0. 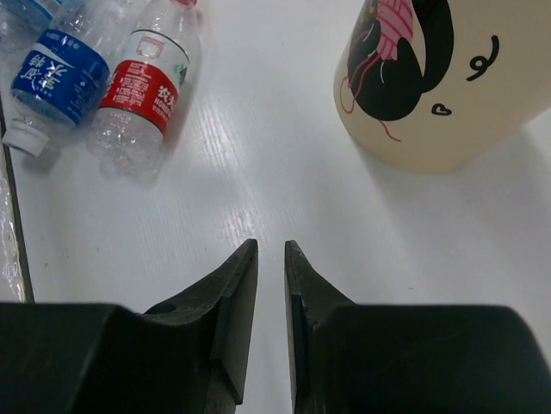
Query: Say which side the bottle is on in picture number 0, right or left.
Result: Left
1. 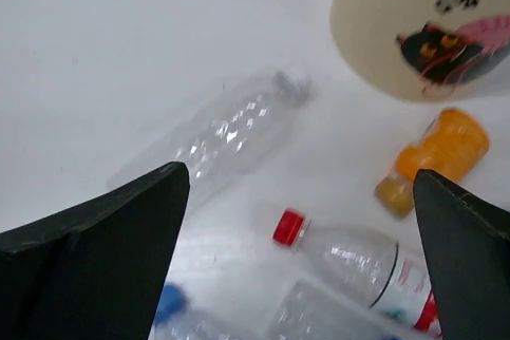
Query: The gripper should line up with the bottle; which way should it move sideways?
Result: Right
